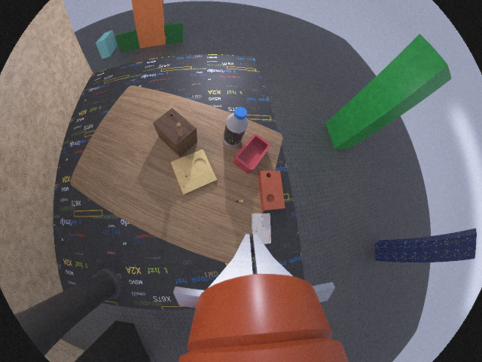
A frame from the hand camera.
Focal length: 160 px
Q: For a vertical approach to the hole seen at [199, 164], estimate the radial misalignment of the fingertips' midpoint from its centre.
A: 7.3in.
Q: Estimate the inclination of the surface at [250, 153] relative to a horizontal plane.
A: 0°.
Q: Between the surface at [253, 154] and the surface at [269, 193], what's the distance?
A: 4.9in.
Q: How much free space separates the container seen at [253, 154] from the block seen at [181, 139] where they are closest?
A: 4.8in.
